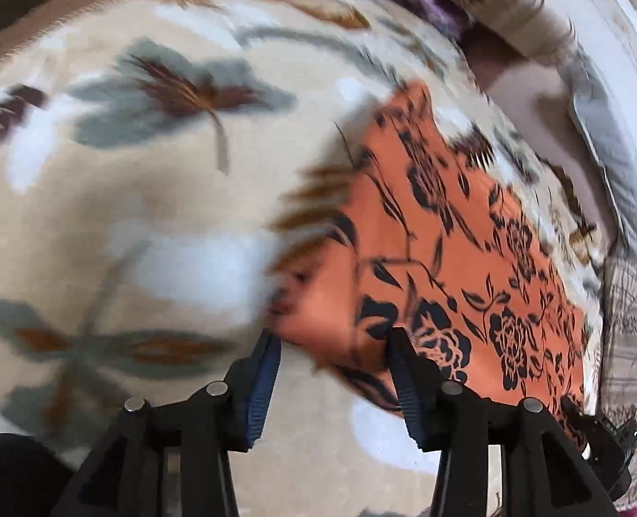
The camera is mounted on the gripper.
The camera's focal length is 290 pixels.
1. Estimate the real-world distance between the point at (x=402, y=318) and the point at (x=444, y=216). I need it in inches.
3.8 in.
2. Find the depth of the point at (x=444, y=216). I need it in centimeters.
18.6 cm.
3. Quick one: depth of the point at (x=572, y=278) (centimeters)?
39.2 cm.
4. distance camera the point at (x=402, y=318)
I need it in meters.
0.129 m.
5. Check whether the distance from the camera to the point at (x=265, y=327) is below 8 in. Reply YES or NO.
YES.
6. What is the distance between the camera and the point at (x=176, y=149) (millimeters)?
133 mm.
